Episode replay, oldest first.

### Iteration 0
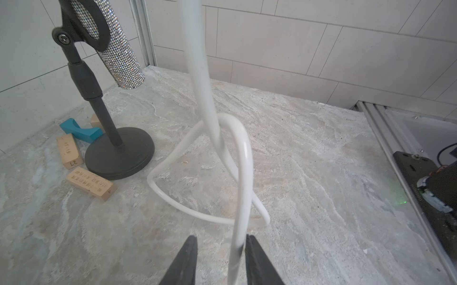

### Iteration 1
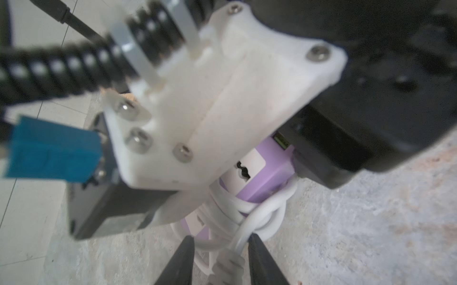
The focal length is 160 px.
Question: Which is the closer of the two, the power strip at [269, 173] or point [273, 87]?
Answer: point [273, 87]

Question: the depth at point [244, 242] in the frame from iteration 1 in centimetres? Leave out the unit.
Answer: 9.7

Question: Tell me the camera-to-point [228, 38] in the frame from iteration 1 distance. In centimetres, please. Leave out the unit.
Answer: 5.7

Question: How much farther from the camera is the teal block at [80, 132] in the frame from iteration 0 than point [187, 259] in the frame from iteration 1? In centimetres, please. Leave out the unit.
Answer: 22.4

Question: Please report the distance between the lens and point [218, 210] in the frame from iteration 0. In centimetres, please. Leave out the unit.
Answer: 24.5

